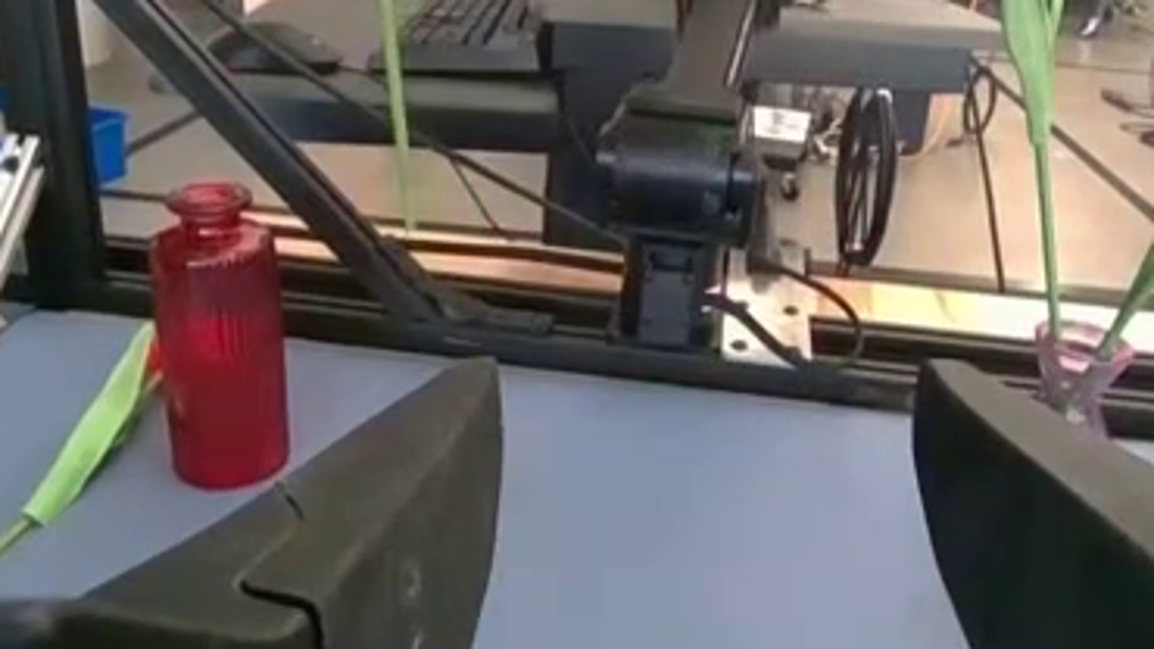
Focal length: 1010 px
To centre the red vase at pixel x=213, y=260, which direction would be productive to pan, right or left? left
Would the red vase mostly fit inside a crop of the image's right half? no
